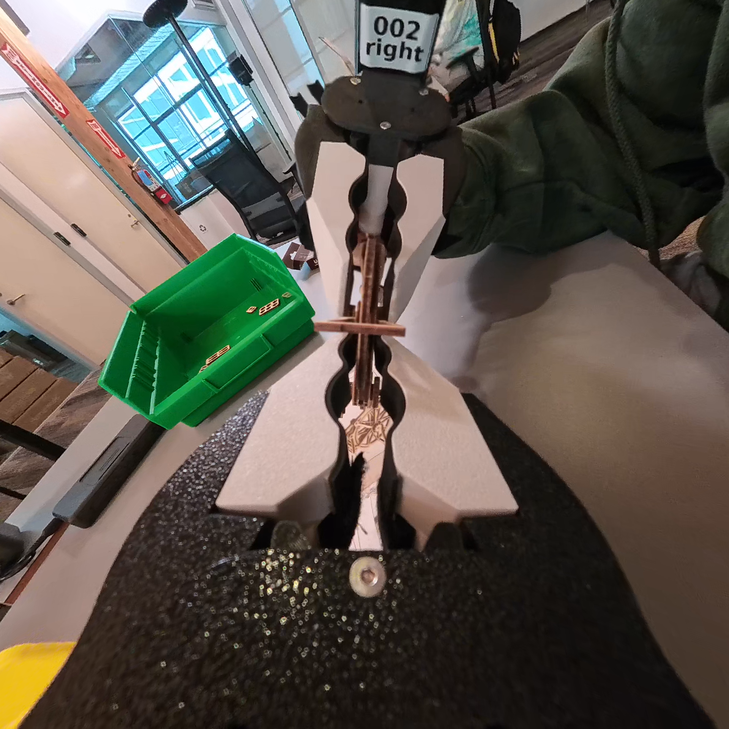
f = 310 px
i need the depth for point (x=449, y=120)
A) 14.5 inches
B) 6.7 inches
B)

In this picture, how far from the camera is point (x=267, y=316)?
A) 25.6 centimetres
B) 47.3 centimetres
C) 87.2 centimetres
B)

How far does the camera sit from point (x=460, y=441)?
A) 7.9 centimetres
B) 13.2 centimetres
A)

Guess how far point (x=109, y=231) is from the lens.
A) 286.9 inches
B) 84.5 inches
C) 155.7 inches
C)

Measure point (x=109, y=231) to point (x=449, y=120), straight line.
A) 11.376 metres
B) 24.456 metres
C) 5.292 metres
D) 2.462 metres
C)

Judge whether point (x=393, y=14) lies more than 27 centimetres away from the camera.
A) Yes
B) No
B)

